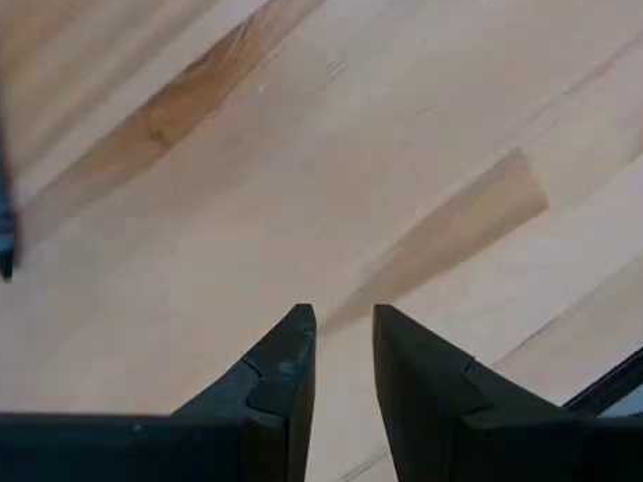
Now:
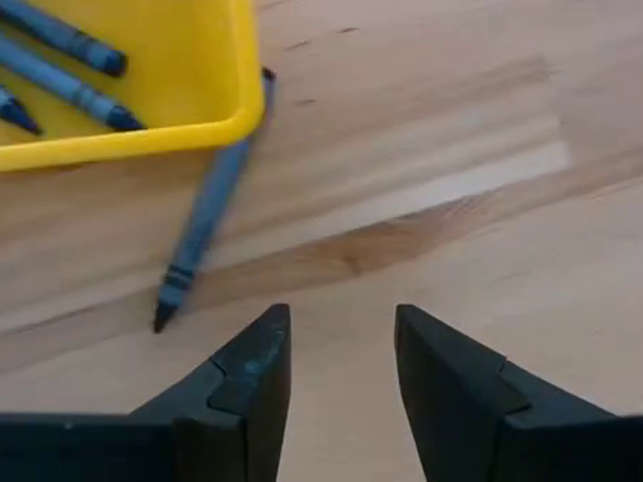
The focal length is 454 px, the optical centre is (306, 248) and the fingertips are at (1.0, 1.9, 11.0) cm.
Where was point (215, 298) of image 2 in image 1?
[43, 226]
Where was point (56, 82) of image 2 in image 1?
out of view
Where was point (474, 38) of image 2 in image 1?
out of view
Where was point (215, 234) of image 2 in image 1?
[11, 164]
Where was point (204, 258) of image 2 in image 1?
[14, 192]
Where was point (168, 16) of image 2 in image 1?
out of view
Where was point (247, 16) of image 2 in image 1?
out of view
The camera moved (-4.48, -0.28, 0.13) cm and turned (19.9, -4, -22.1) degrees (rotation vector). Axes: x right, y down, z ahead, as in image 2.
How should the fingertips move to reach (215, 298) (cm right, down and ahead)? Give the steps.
In image 1: (43, 226)
Lens distortion: small
With the camera's turn undone = (43, 226) rotated by (-19.9, 4, 22.1) degrees = (79, 290)
Parallax in x = 79 - 215 = -136 px
Pixels from centre = 79 - 306 = -227 px
Depth = (focal length · move right - pixels from centre · move ahead) / parallax = (454 · (-4.48) - (-227) · 0.13) / (-136) = (-2033.92 - (-29.51)) / (-136) = -2004.41 / (-136) = 14.7 cm
Right of the camera = (x - centre x) · depth / focal length = (215 - 306) · 14.7 / 454 = -2.9 cm
Down from the camera = (y - centre y) · depth / focal length = (298 - 248) · 14.7 / 454 = 1.6 cm
From the fingertips = (right, down, depth) - fingertips = (-2.9, 1.6, 14.7) - (1.0, 1.9, 11.0) = (-3.9, -0.3, 3.7) cm
Between the fingers? no
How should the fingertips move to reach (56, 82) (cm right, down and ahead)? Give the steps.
In image 1: out of view, so can't triangulate
Depth ≈ 13.2 cm
Right of the camera ≈ -7.4 cm
Down from the camera ≈ -4.9 cm
From the fingertips = (right, down, depth) - fingertips = (-7.4, -4.9, 13.2) - (1.0, 1.9, 11.0) = (-8.4, -6.8, 2.2) cm
Between the fingers? no
